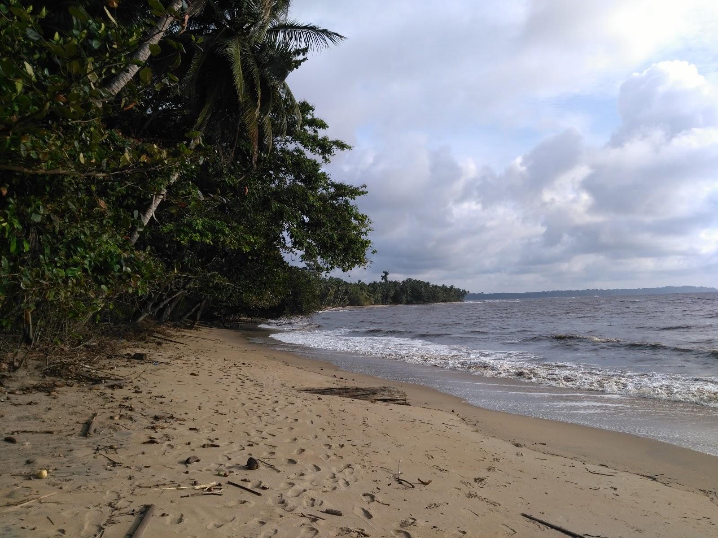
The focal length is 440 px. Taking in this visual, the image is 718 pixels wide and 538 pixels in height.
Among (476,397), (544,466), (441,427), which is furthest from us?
(476,397)

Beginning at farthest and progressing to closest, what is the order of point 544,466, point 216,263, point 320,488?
1. point 216,263
2. point 544,466
3. point 320,488

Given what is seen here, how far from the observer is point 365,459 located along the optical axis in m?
4.50

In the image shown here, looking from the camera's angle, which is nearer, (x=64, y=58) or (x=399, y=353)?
(x=64, y=58)

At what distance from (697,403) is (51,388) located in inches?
434

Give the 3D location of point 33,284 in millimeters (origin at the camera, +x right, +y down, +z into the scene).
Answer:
(-2511, 123, 3430)

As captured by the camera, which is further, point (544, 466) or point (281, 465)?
point (544, 466)

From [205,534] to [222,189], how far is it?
11192 millimetres

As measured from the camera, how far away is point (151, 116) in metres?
12.1

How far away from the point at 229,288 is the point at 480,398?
31.5 ft

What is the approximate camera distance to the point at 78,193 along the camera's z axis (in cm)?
372

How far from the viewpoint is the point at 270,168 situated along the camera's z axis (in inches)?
556

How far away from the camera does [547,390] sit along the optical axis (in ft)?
33.5

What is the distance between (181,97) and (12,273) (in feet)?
36.4

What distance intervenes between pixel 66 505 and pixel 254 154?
8964mm

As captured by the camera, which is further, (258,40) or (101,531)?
(258,40)

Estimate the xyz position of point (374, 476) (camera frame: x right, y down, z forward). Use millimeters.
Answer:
(142, 1904, 4074)

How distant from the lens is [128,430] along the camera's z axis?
4414mm

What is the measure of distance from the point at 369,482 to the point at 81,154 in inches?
133

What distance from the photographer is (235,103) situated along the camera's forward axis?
1187 centimetres

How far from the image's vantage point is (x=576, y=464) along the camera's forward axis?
5.16 m

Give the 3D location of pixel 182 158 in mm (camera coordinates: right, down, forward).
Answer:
(-1331, -839, 3355)

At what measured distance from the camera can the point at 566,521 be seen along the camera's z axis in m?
3.61
